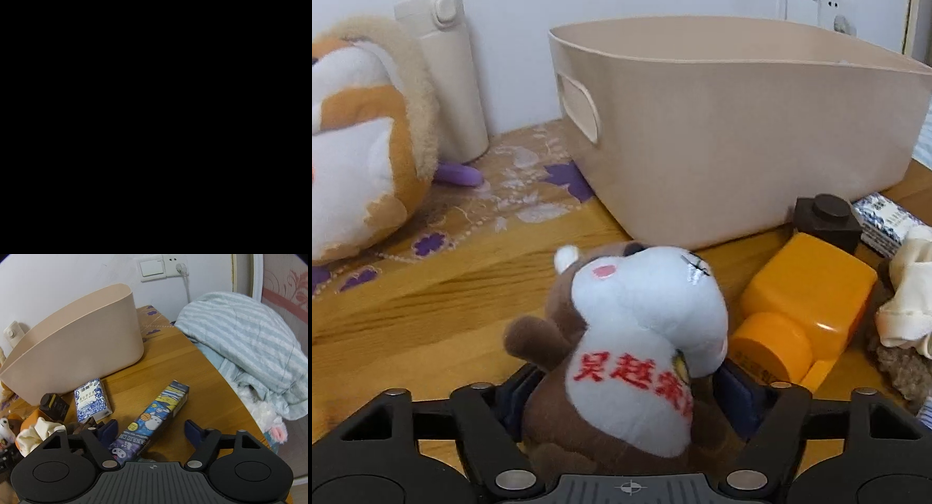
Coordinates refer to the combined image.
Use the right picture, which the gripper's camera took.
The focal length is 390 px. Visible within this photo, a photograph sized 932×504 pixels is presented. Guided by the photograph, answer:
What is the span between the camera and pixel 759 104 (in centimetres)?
16.8

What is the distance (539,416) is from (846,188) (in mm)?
250

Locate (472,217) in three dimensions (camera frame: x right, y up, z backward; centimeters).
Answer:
(-11.3, 2.7, -28.1)

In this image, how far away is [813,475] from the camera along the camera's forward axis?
55 mm

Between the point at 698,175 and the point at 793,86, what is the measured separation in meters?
0.067

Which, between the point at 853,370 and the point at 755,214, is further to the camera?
the point at 755,214

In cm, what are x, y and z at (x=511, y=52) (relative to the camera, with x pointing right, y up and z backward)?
(-11.8, 21.4, -36.8)

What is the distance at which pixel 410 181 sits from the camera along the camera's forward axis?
0.227 meters

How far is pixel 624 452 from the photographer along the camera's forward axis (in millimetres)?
88

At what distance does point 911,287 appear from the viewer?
12.6 cm

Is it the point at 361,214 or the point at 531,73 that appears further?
the point at 531,73

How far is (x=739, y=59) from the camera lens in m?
0.361

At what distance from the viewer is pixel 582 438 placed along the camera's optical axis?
90 mm

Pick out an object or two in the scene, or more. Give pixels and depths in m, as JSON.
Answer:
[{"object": "big hamster plush", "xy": [339, 149], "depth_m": 0.192}, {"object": "beige container", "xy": [738, 138], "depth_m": 0.179}, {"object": "orange bottle", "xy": [806, 296], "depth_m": 0.154}, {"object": "dark small bottle", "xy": [827, 223], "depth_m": 0.192}]

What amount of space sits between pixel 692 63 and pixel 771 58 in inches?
11.49

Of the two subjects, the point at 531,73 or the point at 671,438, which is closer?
the point at 671,438

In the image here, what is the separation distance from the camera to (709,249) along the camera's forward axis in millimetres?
237
